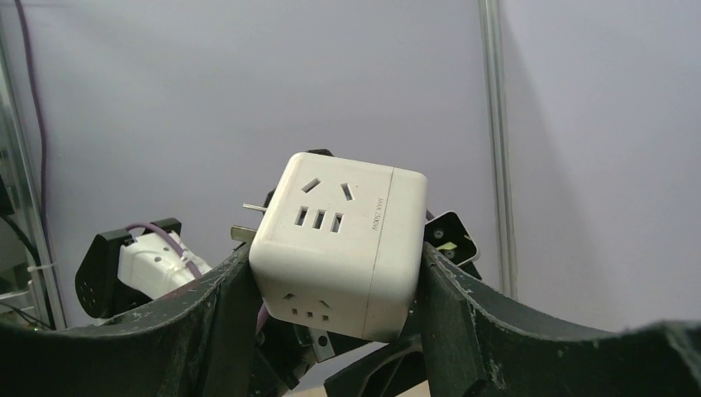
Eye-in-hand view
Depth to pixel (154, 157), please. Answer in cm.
roughly 72.2cm
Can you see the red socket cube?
no
